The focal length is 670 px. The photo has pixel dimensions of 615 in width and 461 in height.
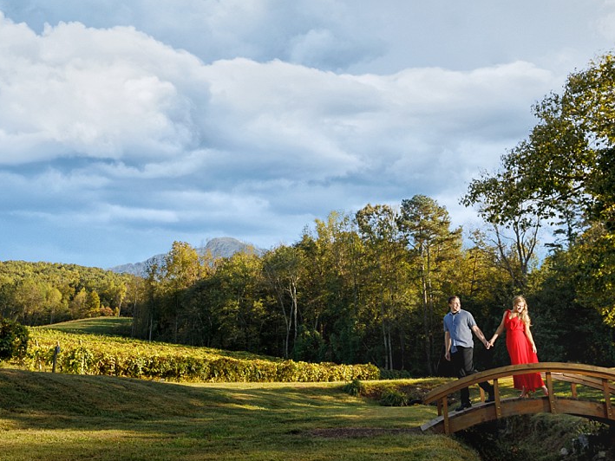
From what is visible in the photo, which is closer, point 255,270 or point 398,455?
point 398,455

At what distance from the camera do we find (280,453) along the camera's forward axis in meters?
12.2

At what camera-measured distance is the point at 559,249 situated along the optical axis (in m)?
24.4

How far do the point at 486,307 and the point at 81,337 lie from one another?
29.8m

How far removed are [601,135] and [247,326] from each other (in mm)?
55881

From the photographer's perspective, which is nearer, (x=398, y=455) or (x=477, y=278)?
(x=398, y=455)

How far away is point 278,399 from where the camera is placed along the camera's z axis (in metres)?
28.0

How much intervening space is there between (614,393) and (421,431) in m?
3.98

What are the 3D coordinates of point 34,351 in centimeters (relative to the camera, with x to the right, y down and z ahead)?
(-1084, 474, 2605)

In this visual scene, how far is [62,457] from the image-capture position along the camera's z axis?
11690 mm

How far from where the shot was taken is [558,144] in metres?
19.6

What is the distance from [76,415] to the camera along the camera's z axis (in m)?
17.8

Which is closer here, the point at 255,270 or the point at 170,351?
the point at 170,351

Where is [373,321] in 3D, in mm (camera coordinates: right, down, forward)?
(5558, 7811, 61025)

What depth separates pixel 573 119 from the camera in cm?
2004

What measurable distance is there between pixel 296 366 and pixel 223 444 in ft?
98.4

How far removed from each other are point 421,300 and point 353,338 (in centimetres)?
701

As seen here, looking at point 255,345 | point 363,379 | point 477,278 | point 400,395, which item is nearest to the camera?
point 400,395

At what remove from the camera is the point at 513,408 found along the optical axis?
548 inches

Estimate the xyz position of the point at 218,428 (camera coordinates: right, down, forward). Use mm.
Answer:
(-2203, 4676, 16384)

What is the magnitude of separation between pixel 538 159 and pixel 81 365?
67.5ft

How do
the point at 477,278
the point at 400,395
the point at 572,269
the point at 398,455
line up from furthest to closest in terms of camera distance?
the point at 477,278 > the point at 400,395 > the point at 572,269 > the point at 398,455

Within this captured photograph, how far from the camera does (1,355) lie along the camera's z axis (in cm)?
2433
